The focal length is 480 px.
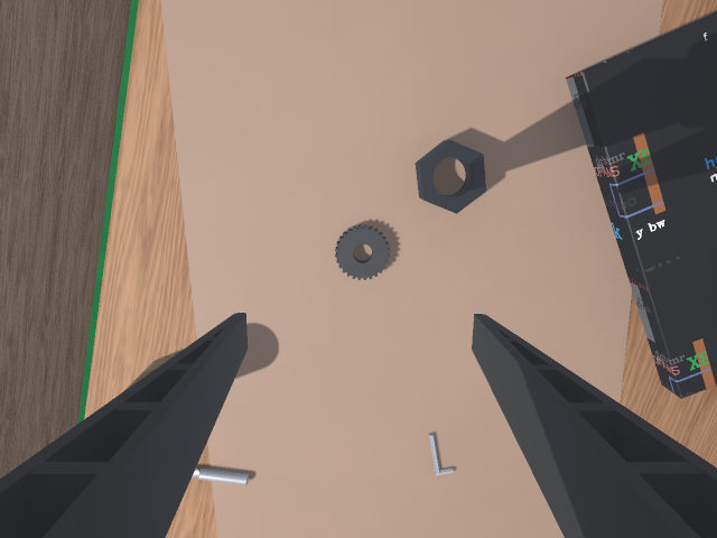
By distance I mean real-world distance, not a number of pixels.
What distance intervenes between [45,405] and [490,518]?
0.96m

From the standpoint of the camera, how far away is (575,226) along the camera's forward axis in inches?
12.62

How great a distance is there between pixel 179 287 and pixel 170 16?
0.17 meters

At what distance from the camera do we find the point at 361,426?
0.35 meters

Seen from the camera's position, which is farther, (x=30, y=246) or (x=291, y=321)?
(x=30, y=246)

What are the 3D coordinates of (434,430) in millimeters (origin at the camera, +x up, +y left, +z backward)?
(-118, -55, -353)

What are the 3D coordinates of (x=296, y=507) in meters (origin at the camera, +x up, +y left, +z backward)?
(-0.179, 0.047, -0.365)

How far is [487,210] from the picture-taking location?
31.7 cm

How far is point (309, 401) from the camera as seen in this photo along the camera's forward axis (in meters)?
0.35

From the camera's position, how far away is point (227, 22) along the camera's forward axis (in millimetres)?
289

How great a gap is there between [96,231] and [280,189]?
0.88 metres

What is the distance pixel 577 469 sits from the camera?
95 mm

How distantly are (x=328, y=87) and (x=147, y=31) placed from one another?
4.43 inches

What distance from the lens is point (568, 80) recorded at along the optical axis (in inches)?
11.66

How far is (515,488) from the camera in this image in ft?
1.20

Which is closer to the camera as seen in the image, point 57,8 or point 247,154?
point 247,154

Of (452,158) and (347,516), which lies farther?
(347,516)
